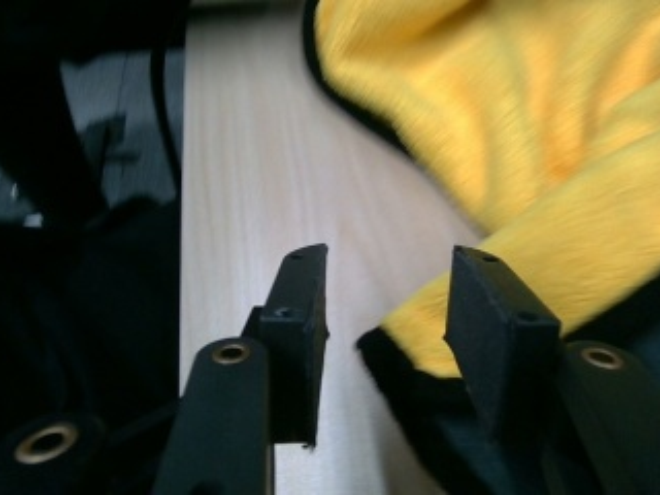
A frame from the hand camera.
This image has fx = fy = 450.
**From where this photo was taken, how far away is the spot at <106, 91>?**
128.6 centimetres

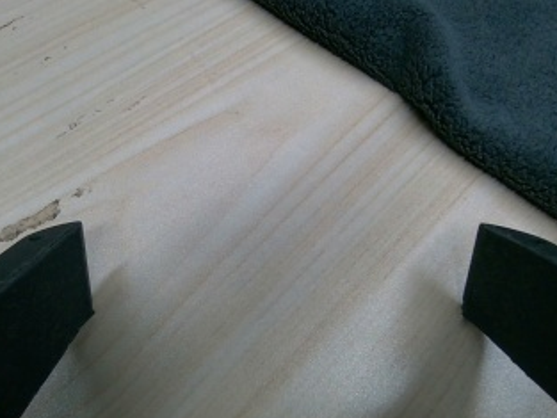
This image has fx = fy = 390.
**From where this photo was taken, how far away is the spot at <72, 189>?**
10.8 centimetres

